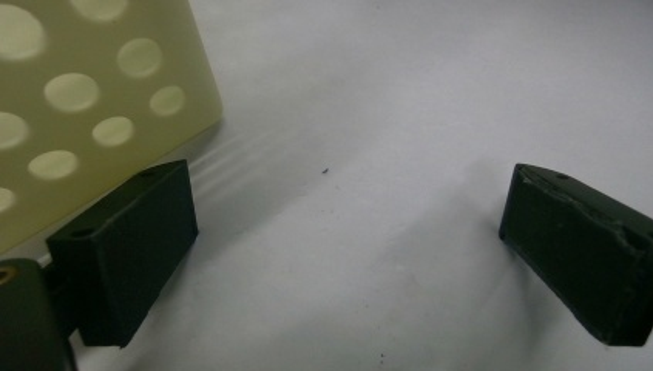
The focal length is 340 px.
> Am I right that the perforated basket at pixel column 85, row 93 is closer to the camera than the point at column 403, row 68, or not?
yes
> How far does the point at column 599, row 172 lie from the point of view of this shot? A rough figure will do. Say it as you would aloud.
eleven centimetres
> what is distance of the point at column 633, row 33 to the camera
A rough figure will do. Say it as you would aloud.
fourteen centimetres
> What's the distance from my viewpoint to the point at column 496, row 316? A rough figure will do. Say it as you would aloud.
nine centimetres
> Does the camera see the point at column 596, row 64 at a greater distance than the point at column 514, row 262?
yes
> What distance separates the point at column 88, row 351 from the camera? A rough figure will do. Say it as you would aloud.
eight centimetres
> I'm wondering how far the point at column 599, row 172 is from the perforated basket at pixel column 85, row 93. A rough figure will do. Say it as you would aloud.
fourteen centimetres
